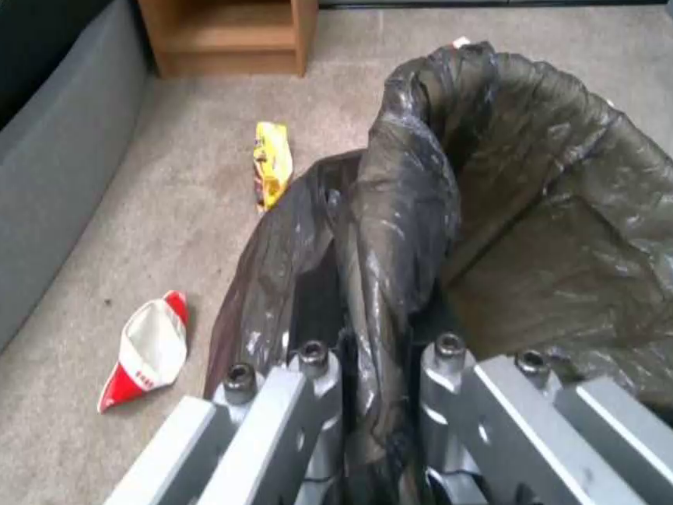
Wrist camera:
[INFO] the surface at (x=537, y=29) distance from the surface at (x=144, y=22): 1.018 meters
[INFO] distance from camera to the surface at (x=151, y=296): 0.591 meters
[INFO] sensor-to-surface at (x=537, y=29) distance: 1.032 meters
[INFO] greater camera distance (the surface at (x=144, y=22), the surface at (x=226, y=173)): The surface at (x=144, y=22)
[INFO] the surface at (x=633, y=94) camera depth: 0.852 meters
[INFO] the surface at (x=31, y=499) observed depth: 0.430 meters
